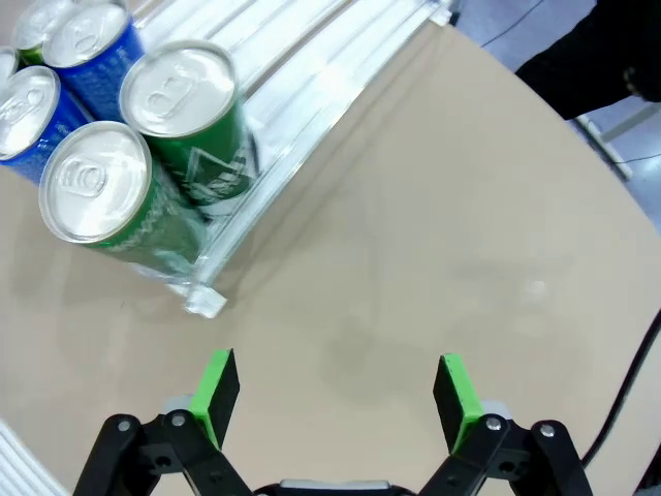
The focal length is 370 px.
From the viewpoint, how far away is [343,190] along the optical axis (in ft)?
0.932

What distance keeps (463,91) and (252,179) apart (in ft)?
0.724

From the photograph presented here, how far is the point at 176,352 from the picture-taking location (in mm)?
253

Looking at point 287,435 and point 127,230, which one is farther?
point 287,435

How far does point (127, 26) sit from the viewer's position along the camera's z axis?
0.141 meters

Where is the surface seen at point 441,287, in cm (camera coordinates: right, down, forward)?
(8.9, 2.3, 28.3)

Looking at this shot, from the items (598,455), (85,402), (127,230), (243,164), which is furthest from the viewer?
(598,455)

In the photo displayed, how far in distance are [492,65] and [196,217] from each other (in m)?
0.326

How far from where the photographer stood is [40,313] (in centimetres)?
24.2

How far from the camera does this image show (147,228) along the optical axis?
5.76 inches

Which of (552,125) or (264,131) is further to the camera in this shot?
(552,125)

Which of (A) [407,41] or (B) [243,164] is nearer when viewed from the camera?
(B) [243,164]

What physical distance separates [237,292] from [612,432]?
41.0cm

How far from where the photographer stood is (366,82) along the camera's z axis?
0.298 metres

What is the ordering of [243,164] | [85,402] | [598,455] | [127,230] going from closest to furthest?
[127,230], [243,164], [85,402], [598,455]

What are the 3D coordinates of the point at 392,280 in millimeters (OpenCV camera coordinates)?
(49, 16, 279)

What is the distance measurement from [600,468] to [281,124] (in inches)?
18.65

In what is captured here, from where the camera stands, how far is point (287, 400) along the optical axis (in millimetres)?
258

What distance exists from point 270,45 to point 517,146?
24.9cm

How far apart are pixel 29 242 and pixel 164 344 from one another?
160 mm

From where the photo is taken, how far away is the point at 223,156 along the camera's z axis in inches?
6.66

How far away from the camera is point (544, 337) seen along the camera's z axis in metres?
0.288

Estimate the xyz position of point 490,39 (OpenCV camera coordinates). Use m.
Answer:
(0.772, -1.049, 1.440)
